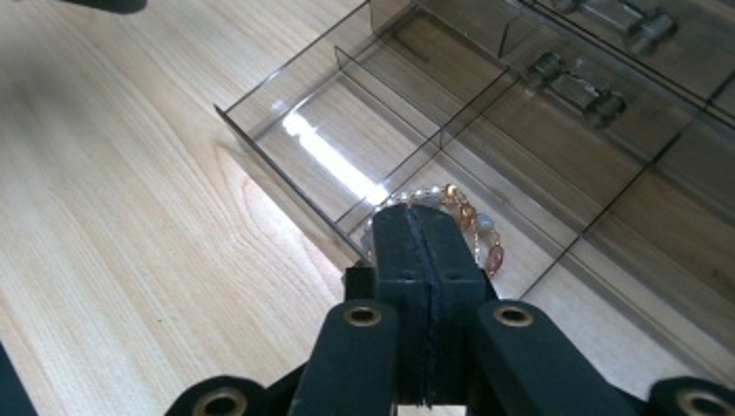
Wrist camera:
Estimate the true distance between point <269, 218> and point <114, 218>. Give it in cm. 7.7 cm.
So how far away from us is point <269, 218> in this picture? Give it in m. 0.211 m.
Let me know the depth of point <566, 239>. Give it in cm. 19.1 cm.
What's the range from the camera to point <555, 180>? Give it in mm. 203 mm.
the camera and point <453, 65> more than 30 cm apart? Nope.
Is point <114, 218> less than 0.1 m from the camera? Nope.
